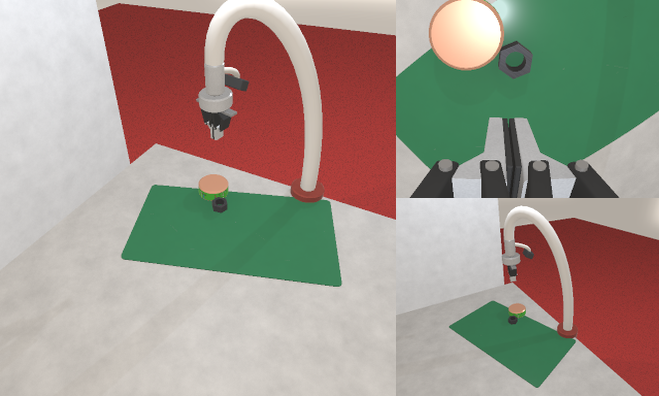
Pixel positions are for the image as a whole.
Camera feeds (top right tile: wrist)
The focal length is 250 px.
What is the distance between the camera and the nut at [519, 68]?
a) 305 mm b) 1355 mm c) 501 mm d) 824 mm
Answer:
a
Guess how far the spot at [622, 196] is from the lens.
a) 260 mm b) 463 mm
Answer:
b
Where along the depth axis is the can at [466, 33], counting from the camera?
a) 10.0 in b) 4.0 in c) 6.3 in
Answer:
a
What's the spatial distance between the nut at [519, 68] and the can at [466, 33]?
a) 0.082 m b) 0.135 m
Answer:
a
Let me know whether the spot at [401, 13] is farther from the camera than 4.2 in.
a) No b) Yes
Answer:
b
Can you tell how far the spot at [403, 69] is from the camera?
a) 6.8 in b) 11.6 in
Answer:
b
